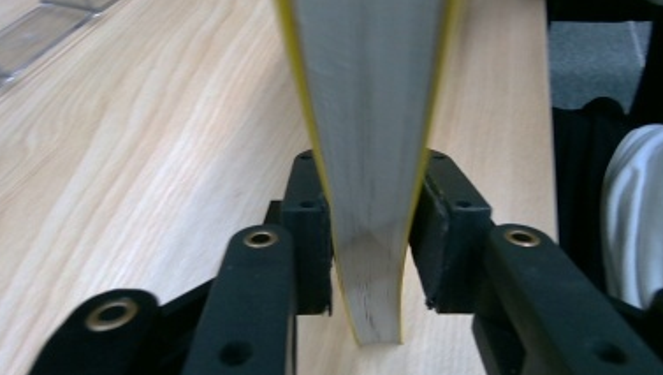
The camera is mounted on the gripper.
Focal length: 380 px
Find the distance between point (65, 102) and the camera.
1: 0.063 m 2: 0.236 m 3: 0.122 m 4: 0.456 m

2

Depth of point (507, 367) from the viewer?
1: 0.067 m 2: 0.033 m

1

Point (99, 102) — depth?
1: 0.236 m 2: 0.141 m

1

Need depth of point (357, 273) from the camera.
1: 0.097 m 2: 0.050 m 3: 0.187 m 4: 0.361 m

1

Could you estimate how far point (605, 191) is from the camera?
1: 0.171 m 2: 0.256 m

2

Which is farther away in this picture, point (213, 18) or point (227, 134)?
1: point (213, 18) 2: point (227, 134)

1

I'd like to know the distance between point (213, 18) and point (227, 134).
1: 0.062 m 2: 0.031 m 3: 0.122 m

3

